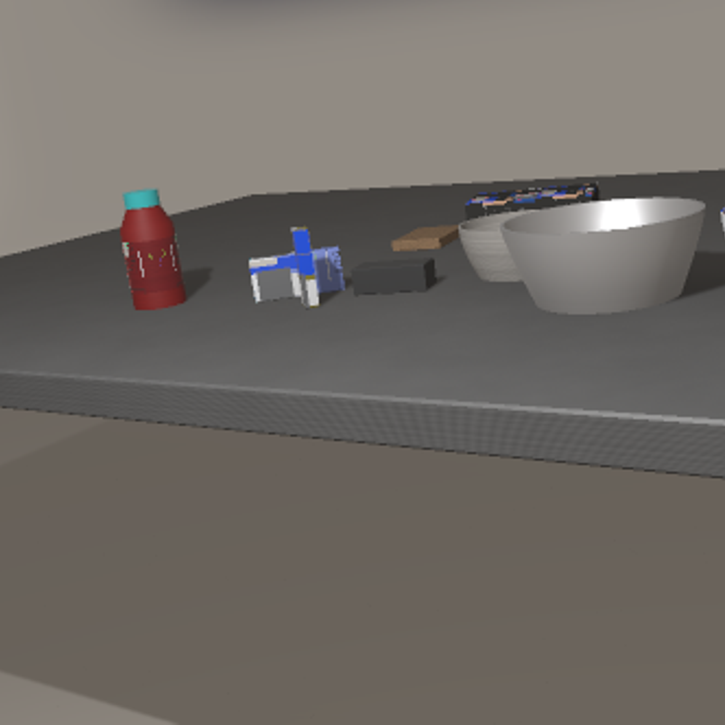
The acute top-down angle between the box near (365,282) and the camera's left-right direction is 20°.
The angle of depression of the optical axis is 14°.
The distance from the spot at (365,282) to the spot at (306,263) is 6 centimetres.
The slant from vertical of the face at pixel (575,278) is 20°.
